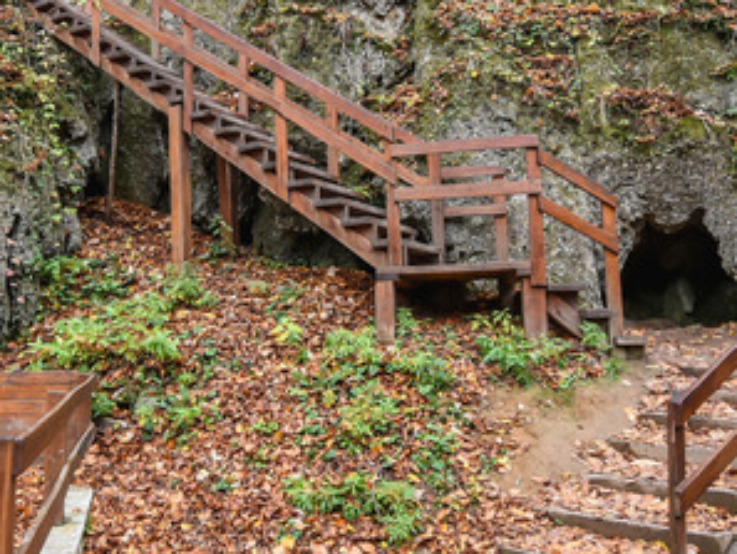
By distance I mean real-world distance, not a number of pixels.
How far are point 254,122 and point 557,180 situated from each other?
3522 millimetres

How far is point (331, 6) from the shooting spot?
10088mm

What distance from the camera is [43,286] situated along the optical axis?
7.73 metres

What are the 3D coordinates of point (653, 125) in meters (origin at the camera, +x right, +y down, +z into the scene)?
(3.06, -1.66, 8.92)

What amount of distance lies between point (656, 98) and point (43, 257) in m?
6.85

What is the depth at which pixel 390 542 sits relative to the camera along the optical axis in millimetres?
4880

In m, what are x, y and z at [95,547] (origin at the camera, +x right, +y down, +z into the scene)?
(-1.70, 1.66, 4.73)

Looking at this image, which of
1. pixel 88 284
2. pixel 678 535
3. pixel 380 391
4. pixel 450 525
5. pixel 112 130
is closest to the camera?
pixel 678 535

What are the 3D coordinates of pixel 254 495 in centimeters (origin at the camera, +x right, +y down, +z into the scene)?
(-79, 147, 528)

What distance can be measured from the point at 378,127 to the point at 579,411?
3034 millimetres

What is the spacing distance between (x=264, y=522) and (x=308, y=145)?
5487 millimetres

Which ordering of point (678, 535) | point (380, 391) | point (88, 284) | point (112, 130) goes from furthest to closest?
point (112, 130) > point (88, 284) > point (380, 391) > point (678, 535)

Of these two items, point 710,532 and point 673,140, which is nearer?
point 710,532

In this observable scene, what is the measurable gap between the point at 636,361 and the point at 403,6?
534 centimetres

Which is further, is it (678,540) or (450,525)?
(450,525)

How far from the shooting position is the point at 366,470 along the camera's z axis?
5.38 metres

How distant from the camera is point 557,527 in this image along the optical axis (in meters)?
5.08

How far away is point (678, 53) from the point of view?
930cm

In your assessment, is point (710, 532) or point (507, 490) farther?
point (507, 490)

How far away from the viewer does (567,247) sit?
8348 mm

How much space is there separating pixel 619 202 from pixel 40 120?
6343 millimetres

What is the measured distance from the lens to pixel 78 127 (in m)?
9.07

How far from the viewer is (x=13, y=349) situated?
7.10 meters
